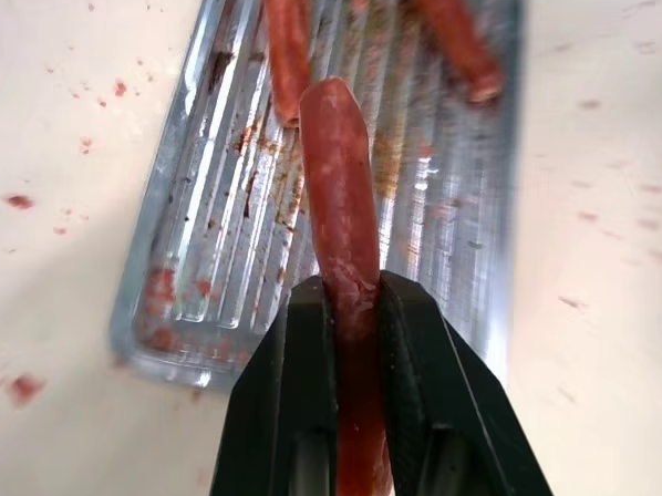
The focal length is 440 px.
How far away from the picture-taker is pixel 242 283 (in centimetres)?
15.9

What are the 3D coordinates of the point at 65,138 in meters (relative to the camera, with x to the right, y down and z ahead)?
(-0.103, -0.042, 0.169)

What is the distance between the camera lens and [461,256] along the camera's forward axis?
170 millimetres

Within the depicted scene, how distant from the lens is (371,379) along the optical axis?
85mm

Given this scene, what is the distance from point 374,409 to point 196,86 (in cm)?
13.9

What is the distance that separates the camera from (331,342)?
0.070 meters

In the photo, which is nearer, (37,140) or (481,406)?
(481,406)

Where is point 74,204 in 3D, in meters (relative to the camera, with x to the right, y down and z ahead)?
(-0.096, -0.016, 0.163)

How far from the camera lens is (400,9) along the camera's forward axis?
7.60 inches

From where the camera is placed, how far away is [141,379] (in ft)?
0.496

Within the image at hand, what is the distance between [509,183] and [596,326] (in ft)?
0.220

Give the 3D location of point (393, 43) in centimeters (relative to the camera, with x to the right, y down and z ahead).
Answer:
(2.7, -8.8, 18.9)

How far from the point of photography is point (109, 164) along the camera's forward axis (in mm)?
168

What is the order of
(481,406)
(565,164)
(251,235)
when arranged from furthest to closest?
(565,164)
(251,235)
(481,406)

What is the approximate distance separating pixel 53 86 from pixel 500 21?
192 mm

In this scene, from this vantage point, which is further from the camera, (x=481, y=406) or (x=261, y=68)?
(x=261, y=68)

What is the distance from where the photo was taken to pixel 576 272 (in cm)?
18.0

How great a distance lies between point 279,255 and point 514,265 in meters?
0.092

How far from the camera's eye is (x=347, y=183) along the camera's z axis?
87mm

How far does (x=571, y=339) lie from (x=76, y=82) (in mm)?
222

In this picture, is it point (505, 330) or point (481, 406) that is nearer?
point (481, 406)

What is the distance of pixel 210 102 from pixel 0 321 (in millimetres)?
108

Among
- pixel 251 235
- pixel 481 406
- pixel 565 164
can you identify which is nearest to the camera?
pixel 481 406
